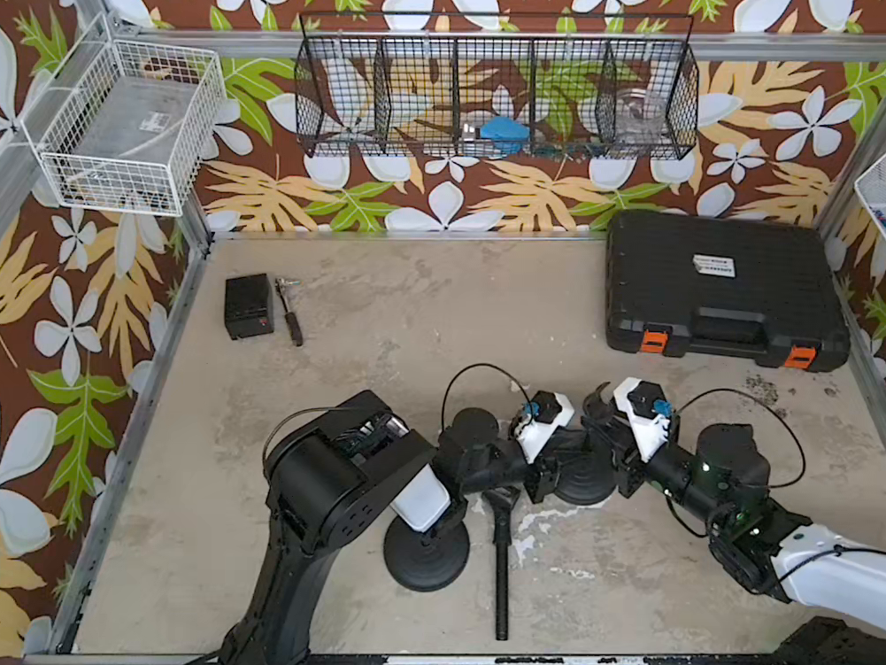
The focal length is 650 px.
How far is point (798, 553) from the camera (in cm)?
60.2
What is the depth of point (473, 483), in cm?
81.5
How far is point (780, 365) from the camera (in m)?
1.03
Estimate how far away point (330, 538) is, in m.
0.53
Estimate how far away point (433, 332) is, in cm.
109.6
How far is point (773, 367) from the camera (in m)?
1.04
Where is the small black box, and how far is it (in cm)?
(248, 307), 107.7 cm
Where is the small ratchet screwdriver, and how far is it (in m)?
(282, 285), 1.135 m
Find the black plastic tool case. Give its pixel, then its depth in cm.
(712, 281), 107.6 cm
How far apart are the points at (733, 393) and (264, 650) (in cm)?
55.1
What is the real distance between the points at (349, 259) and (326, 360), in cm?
22.8
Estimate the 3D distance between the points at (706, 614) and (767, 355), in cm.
39.7
